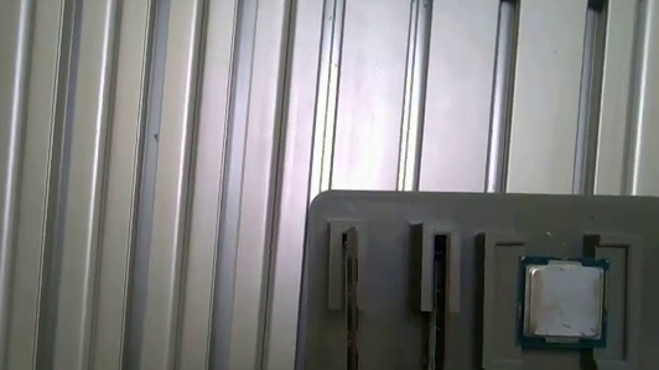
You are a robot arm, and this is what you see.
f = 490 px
<question>Report the depth value at the square silver processor chip.</question>
<answer>That's 198 mm.</answer>
<question>Could you tell me whether the square silver processor chip would fit into a gap 20 mm wide? Answer yes or no.</question>
<answer>no</answer>
